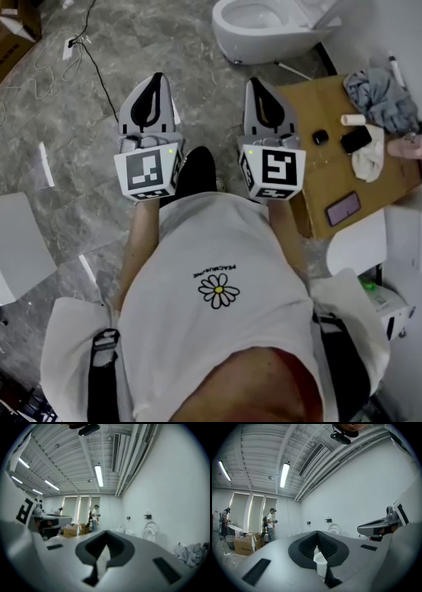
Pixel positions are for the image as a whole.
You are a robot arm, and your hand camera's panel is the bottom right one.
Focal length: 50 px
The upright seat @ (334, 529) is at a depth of 3.4 ft.
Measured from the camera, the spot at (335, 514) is 4.1 ft away.
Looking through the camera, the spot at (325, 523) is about 4.9 ft away.
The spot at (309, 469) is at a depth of 4.6 ft.
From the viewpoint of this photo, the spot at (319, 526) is 5.5 ft away.
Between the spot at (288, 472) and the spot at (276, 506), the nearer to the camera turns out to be the spot at (288, 472).
